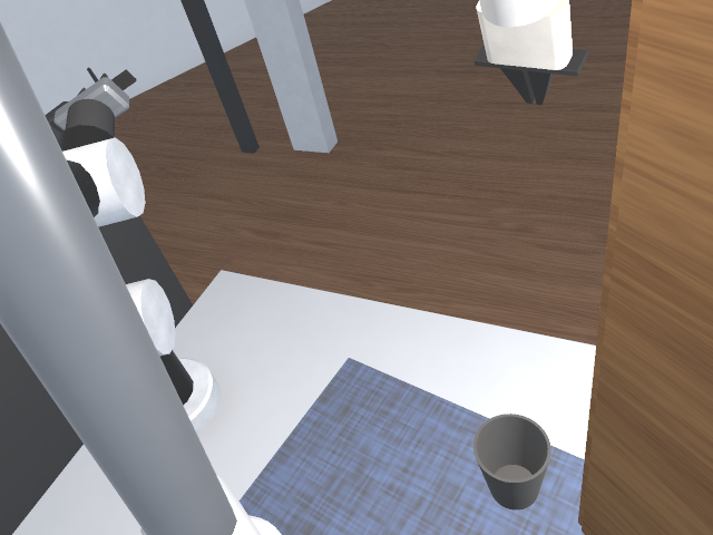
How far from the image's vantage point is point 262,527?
63.4 centimetres

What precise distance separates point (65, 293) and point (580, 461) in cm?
55.3

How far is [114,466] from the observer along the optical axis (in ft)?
1.363

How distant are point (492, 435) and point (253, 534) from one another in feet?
0.848

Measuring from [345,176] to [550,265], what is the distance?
3.373 feet

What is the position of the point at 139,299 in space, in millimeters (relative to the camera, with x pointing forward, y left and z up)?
(661, 239, -35)

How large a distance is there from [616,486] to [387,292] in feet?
5.330

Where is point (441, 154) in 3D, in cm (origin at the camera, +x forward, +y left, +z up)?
(262.9, -37.5, 49.7)

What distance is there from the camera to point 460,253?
216.3cm

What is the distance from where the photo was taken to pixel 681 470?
39.0cm

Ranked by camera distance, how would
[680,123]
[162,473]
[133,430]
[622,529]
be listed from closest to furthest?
[680,123]
[133,430]
[162,473]
[622,529]

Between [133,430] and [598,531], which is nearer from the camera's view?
[133,430]

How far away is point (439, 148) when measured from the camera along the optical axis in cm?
266.3

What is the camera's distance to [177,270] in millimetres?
2437

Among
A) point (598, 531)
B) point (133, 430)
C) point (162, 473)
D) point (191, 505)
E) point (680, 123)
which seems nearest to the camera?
point (680, 123)

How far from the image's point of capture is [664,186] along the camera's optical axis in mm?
281

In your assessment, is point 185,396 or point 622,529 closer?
point 622,529

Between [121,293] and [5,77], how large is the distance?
13.9cm

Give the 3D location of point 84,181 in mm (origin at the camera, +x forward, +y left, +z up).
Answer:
(613, 279, 88)

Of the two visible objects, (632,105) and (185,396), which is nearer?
(632,105)

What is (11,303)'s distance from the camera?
0.316 meters

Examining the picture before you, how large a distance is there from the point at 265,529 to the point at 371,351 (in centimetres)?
27.3

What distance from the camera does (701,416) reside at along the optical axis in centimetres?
34.4
